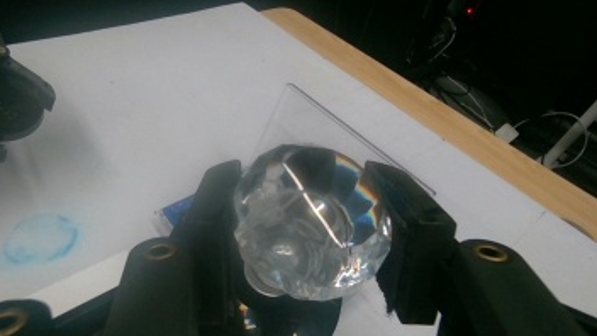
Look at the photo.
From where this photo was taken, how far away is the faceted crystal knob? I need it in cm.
The faceted crystal knob sits about 8 cm away.

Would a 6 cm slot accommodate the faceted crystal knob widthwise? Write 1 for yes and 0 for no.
1

